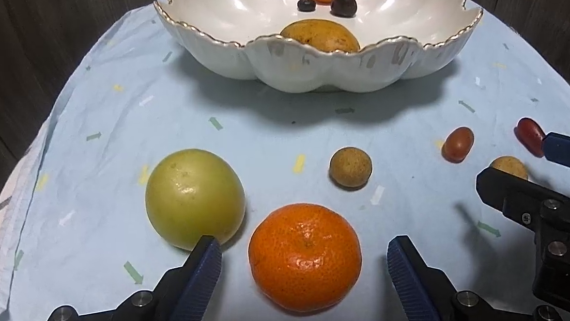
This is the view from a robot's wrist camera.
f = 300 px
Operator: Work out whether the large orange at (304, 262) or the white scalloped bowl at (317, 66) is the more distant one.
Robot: white scalloped bowl
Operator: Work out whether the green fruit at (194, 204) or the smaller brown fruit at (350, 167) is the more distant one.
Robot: smaller brown fruit
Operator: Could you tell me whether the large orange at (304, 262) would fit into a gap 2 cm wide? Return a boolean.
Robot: False
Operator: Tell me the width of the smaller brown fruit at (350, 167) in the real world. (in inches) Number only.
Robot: 0.9
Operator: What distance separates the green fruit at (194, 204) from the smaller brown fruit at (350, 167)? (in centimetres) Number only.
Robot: 8.0
